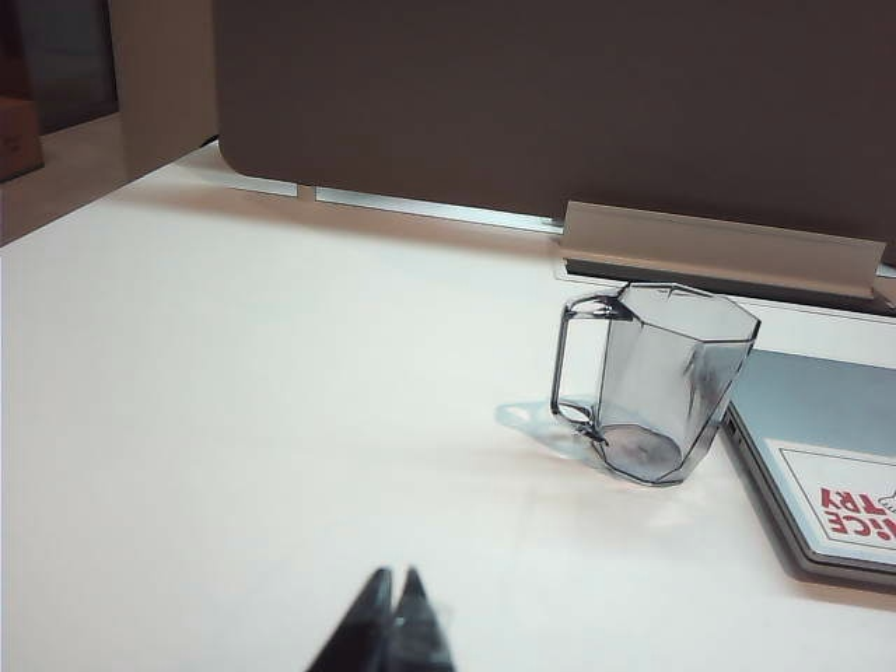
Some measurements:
end effector to the cup near (679, 342) axial: 22.5cm
the cup near (679, 342) lateral side relative to the gripper: Right
fingertip-to-handle near (611, 304) distance: 28.9cm
Euclidean distance to the laptop near (809, 423) from fingertips: 40.7cm
